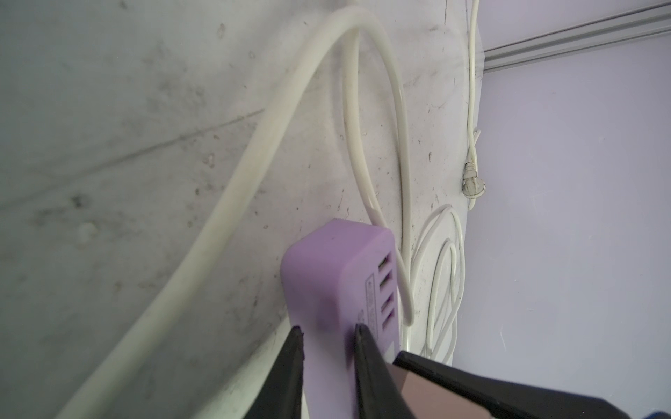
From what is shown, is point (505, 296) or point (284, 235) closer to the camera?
point (284, 235)

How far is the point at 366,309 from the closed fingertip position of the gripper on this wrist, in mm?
20

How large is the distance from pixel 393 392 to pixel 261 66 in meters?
0.104

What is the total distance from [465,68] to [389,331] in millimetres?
368

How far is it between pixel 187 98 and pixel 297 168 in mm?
47

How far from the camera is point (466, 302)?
1.769ft

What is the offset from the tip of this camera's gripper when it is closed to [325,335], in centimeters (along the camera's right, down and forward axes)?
(-0.1, -0.3, -0.1)

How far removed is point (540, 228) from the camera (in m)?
0.462

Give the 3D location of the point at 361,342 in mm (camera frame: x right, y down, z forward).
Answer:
(11, 45, 82)

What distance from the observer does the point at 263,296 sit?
9.7 centimetres

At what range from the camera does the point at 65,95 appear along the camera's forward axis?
0.050 m

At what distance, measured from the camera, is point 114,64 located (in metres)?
0.055

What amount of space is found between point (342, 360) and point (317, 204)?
2.47 inches

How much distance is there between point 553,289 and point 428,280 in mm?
349

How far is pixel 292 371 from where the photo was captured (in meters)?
0.071

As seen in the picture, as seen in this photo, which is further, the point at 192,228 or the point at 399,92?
the point at 399,92

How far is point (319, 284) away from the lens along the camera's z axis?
0.088 meters

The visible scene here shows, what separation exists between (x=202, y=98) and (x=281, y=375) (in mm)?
80

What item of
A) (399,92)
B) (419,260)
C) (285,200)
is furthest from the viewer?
(419,260)

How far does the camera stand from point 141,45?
59 mm

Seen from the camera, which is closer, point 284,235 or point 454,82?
point 284,235

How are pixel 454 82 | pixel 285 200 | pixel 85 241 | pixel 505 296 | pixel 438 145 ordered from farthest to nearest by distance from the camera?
pixel 505 296 > pixel 454 82 > pixel 438 145 > pixel 285 200 > pixel 85 241

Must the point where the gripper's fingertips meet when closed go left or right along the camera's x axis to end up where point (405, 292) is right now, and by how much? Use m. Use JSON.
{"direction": "right", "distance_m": 0.044}

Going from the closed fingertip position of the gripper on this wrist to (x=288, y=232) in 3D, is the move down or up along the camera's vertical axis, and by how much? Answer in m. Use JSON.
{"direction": "up", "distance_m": 0.040}

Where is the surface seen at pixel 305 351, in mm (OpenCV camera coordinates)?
(-11, 60, 104)

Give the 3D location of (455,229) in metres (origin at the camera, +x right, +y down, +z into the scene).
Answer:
(0.210, 0.037, 0.396)

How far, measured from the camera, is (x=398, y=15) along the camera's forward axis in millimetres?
162
